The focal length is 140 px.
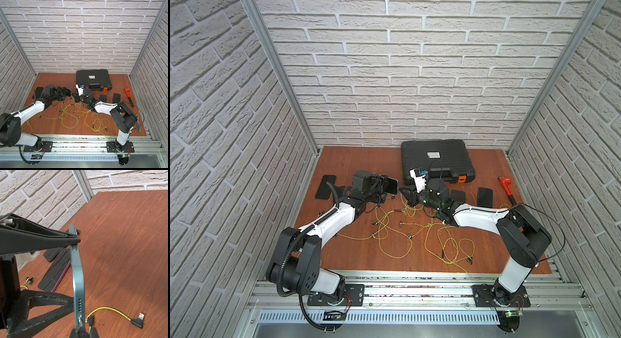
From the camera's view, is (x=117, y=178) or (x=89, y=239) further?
(x=117, y=178)

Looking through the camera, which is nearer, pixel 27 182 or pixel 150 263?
pixel 150 263

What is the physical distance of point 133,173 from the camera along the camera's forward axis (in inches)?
18.79

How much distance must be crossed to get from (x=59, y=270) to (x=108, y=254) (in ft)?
0.489

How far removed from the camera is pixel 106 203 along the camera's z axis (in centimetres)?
55.2

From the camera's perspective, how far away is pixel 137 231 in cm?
36.9

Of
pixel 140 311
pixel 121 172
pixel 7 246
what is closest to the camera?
pixel 7 246

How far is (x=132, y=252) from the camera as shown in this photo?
0.329 m

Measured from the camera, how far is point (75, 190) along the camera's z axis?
672mm

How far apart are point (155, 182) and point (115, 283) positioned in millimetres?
344

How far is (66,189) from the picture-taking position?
64.4 centimetres

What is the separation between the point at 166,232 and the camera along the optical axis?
0.320 metres

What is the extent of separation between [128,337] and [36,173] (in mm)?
592

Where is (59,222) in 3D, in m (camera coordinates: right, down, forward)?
(-0.117, -0.137, 0.659)

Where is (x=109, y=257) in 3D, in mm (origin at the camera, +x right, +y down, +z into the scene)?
(63, 9, 355)

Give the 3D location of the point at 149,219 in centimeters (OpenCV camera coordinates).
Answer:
(17.6, -8.7, 37.8)

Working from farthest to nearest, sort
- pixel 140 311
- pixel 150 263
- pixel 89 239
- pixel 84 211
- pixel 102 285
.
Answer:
1. pixel 84 211
2. pixel 89 239
3. pixel 102 285
4. pixel 150 263
5. pixel 140 311

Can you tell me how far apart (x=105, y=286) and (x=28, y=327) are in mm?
191

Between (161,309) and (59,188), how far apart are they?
0.581m

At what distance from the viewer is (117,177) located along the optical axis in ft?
1.753

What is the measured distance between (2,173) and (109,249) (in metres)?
0.438

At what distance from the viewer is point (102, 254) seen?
1.228 ft

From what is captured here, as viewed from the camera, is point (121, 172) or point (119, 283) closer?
point (119, 283)
